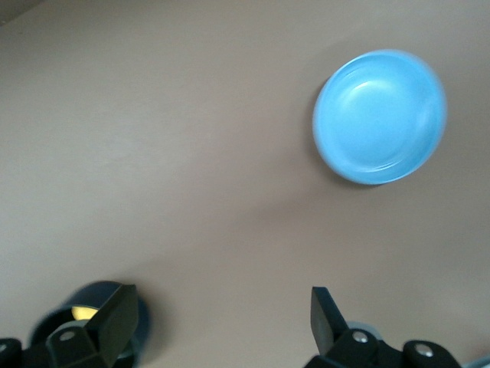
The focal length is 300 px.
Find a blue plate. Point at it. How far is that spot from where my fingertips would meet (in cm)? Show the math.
Where the fingertips would meet: at (227, 293), depth: about 16.4 cm
Blue plate: at (380, 113), depth: about 46.5 cm
Ahead = object depth - fingertip depth = 46.5 - 16.4 = 30.1 cm
Right of the fingertips: about 22.1 cm
Down from the fingertips: about -17.3 cm
Straight-line distance = sqrt(ahead^2 + right^2 + down^2) = sqrt(30.1^2 + 22.1^2 + (-17.3)^2) = 41.2 cm
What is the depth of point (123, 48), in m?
0.457
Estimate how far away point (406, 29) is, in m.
0.449
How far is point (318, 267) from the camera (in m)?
0.520
